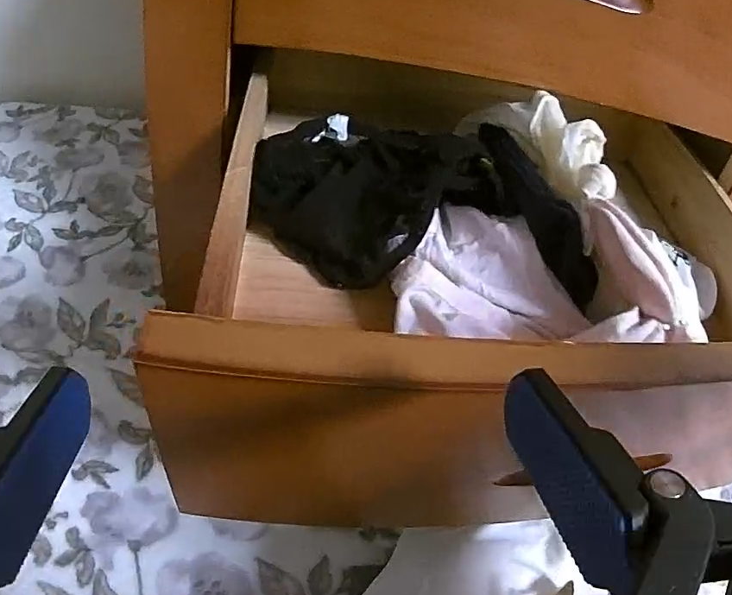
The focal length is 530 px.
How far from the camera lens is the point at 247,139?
0.849 feet

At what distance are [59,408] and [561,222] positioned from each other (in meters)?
0.24

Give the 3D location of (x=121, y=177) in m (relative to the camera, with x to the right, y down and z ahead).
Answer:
(-0.280, -0.134, 0.550)

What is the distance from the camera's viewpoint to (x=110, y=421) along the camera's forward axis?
37.3cm

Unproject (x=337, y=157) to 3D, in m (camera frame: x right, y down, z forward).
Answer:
(-0.016, -0.080, 0.297)

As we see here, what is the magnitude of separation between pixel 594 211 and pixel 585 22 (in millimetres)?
111

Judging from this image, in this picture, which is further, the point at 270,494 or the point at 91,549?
the point at 91,549

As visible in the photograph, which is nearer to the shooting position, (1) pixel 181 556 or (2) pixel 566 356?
(2) pixel 566 356

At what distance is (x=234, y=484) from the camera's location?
19.9 cm

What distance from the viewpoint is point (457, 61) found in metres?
0.27

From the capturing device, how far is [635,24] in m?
0.25

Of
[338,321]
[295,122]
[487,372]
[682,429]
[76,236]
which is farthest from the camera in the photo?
[76,236]

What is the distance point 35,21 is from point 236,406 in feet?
2.23

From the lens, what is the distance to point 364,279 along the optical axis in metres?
0.28

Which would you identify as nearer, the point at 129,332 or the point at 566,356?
the point at 566,356

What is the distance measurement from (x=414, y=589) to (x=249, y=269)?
0.684 feet

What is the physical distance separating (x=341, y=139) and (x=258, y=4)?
9.9cm

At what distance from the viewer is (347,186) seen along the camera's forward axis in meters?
0.28

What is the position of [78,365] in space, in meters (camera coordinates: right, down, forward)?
(-0.237, 0.064, 0.395)

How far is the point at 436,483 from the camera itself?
205 mm

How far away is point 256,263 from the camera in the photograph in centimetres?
28.4

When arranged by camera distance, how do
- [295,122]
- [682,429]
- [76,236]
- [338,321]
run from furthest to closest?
[76,236], [295,122], [338,321], [682,429]

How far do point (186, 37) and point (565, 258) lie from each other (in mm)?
229
